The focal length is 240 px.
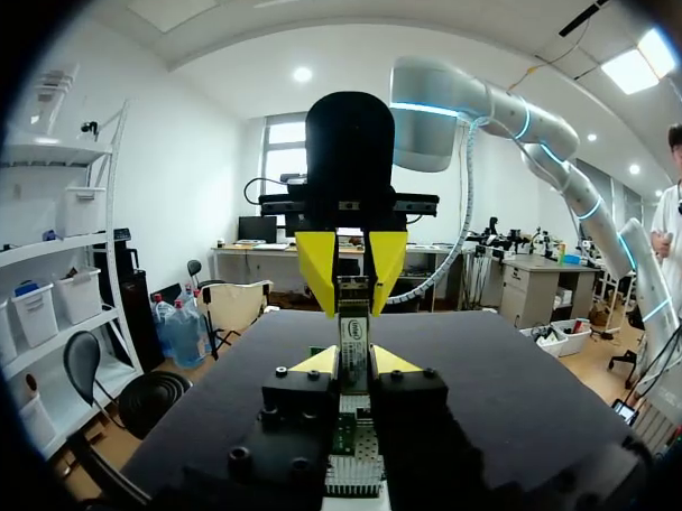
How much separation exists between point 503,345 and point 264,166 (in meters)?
3.549

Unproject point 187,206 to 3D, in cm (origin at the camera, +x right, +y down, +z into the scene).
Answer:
(-167.3, -53.3, 214.3)

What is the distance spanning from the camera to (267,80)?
196.4cm

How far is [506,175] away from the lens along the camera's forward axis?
98.05 inches

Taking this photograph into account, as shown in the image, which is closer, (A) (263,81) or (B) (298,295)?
(A) (263,81)

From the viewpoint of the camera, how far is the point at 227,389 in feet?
0.995

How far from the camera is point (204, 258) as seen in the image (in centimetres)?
247.8

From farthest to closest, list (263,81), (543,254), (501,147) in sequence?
(501,147) > (543,254) > (263,81)

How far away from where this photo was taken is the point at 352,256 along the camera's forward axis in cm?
231.3

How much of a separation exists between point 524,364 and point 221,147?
339.8 cm

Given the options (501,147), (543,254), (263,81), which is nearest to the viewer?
(263,81)

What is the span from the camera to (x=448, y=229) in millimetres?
2857

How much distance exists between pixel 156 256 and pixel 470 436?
2.458 metres

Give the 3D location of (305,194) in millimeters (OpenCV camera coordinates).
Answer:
(-28, -49, 183)

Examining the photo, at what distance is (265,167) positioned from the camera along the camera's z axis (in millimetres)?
3231

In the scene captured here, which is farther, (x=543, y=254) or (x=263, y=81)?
(x=543, y=254)

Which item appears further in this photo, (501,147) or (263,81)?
(501,147)

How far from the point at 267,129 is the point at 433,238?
9.500 feet

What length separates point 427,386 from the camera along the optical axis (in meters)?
0.071

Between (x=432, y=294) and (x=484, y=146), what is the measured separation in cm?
214.8

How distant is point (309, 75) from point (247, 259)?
97.59 inches

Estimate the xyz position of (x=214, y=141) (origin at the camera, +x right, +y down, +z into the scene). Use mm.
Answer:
(-1609, -1433, 2422)

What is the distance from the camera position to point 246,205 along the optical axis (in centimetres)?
326.8
